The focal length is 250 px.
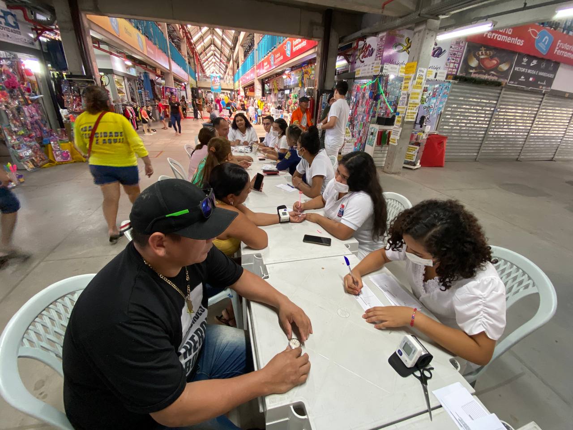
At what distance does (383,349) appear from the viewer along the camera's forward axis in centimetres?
96

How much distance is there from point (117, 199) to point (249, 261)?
232 centimetres

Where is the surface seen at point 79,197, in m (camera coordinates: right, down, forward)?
(-3.39, -0.28, 4.07)

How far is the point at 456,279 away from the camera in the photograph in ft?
3.43

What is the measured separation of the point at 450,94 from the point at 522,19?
3.08 metres

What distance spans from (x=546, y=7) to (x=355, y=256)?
16.8 feet

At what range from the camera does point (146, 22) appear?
10875 mm

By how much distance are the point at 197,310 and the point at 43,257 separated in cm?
269

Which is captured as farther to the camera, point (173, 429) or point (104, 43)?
point (104, 43)

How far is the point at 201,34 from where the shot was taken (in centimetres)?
2516

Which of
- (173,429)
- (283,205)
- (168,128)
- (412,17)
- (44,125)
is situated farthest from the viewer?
(168,128)

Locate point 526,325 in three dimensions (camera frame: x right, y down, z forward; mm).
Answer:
(1118, 515, 1160)

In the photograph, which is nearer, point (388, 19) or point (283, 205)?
point (283, 205)

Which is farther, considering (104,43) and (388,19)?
(104,43)

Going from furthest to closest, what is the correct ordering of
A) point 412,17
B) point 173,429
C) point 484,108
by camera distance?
1. point 484,108
2. point 412,17
3. point 173,429

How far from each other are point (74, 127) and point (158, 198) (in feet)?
8.96

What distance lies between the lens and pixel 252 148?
4.80 m

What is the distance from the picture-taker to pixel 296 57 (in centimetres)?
836

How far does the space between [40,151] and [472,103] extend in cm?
1115

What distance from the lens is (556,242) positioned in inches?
133

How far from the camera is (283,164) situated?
3.29m

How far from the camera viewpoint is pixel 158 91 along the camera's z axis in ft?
51.3

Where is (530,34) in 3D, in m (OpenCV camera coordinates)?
(6.66, -4.92, 6.79)
